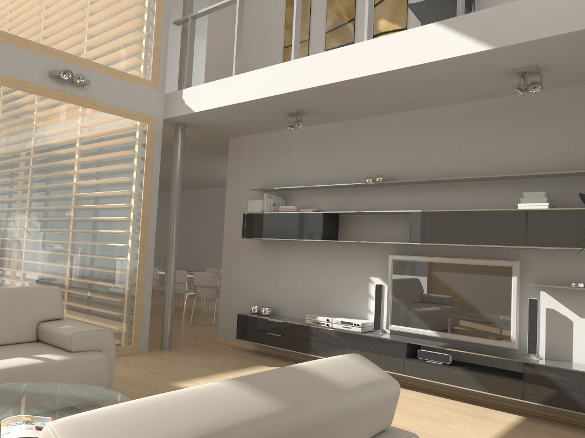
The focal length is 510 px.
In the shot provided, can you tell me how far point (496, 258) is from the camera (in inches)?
175

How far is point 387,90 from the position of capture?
4.51 meters

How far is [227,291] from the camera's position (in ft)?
21.7

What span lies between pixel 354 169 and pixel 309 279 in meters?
1.35

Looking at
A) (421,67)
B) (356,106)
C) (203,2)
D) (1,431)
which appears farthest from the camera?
(203,2)

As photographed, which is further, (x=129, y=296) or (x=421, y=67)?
(x=129, y=296)

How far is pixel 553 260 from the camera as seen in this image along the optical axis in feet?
13.6

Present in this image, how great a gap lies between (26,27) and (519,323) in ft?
17.1

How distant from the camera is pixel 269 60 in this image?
644 cm

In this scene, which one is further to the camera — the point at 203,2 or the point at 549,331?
the point at 203,2

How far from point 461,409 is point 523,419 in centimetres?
46

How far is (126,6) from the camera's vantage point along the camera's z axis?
5.58 m

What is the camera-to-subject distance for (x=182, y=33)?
615cm

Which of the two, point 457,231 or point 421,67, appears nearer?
point 421,67

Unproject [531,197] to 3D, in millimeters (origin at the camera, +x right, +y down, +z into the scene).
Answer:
(1934, -173, 4098)

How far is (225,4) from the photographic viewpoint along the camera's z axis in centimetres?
550

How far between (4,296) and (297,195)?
10.5 feet

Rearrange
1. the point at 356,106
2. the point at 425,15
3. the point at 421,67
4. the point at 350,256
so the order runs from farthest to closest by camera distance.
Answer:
1. the point at 350,256
2. the point at 356,106
3. the point at 425,15
4. the point at 421,67

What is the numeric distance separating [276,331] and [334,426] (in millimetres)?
4095

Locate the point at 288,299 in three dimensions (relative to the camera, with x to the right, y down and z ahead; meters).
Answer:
(-0.04, 0.94, 5.93)

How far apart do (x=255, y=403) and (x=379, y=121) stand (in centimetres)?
434

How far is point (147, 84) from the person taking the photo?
5.78 meters

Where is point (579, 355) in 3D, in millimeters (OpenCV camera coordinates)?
(2258, 1072, 3984)
